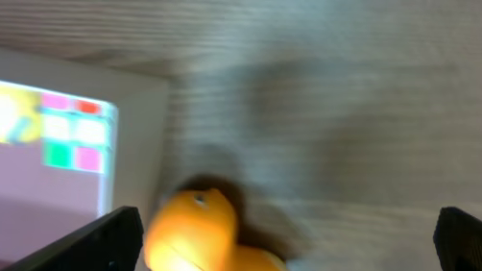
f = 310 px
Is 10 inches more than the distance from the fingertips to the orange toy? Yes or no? Yes.
